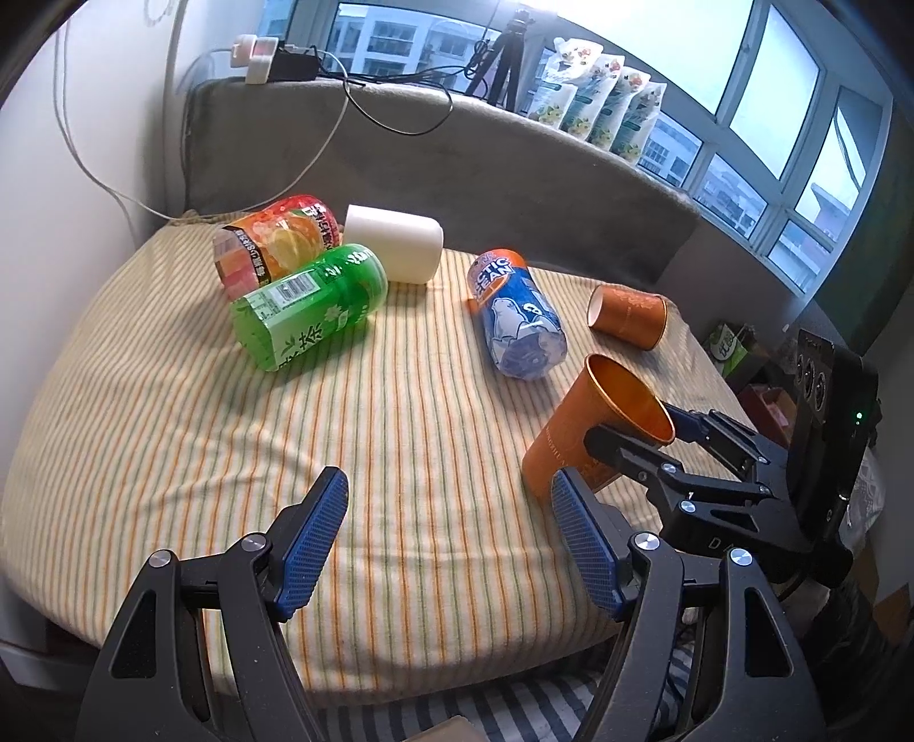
If the orange-red bottle at column 269, row 246 should be pushed away from the blue bottle at column 517, row 323, do the fingers go on its left or right side in the camera image?
Right.
In standard image pixel coordinates, would the check x(the blue bottle at column 517, row 323) > x(the orange-red bottle at column 269, row 246) pass?
Yes.
